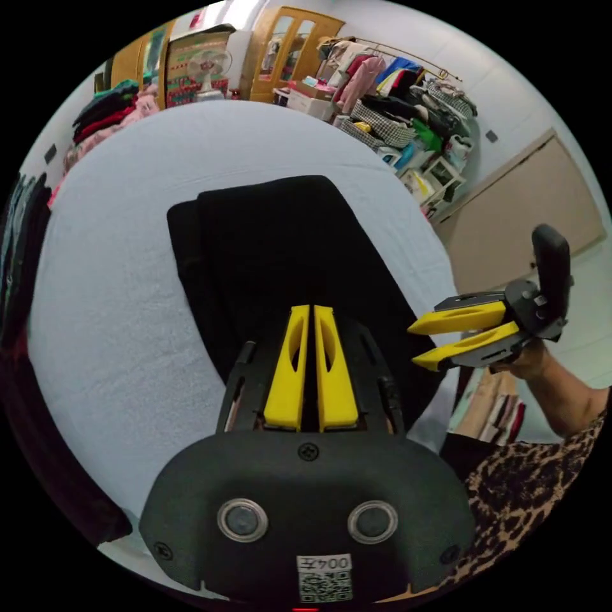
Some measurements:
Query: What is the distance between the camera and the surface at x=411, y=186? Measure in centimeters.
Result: about 135.5 cm
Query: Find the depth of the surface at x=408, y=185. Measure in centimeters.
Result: about 136.7 cm
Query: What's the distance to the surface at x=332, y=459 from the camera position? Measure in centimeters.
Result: about 4.3 cm
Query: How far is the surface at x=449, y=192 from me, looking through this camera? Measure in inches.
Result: about 48.0 in
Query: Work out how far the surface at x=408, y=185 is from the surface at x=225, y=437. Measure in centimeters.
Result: about 213.0 cm
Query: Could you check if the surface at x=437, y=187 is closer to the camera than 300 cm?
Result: yes
